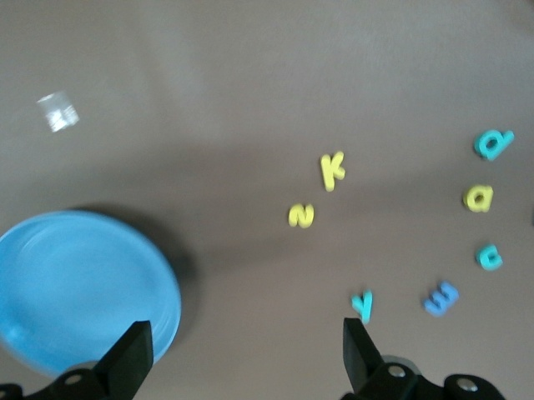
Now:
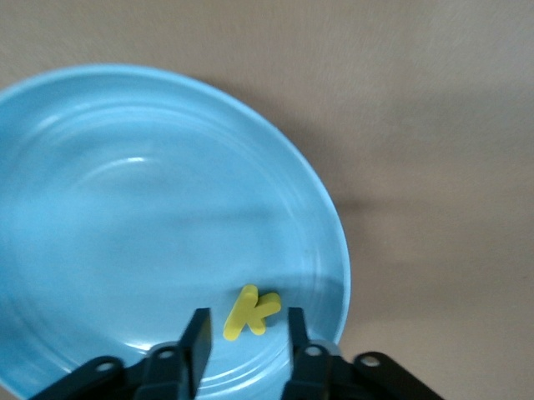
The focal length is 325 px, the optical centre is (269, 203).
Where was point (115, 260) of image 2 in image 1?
[73, 290]
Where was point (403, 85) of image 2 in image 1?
[185, 193]
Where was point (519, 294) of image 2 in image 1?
[275, 277]
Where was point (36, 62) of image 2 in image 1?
[21, 207]
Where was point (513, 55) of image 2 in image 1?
[228, 174]
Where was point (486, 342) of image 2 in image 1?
[269, 303]
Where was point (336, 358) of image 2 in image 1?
on the gripper
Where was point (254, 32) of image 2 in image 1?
[114, 182]
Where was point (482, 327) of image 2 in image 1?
[264, 295]
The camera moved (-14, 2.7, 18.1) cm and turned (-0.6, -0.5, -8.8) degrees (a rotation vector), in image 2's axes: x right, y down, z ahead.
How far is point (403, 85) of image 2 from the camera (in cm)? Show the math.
Same point in image 1: (185, 193)
Lens distortion: small
With the camera's turn undone = (185, 193) rotated by (0.6, 0.5, 8.8) degrees = (191, 177)
Shift in x = 191 - 403 = -212 px
Pixels from centre = 191 - 269 = -78 px
Depth = (focal length * move right - pixels from centre * move ahead) / shift = (325 * (-14) - (-78) * 18.1) / (-212) = (-4550 - (-1411.8)) / (-212) = -3138.2 / (-212) = 14.8 cm
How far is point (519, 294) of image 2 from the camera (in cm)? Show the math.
Same point in image 1: (275, 277)
Lens distortion: small
With the camera's turn undone = (275, 277) rotated by (0.6, 0.5, 8.8) degrees = (267, 274)
Shift in x = 267 - 519 = -252 px
Pixels from centre = 267 - 269 = -2 px
Depth = (focal length * move right - pixels from centre * move ahead) / shift = (325 * (-14) - (-2) * 18.1) / (-252) = (-4550 - (-36.2)) / (-252) = -4513.8 / (-252) = 17.9 cm
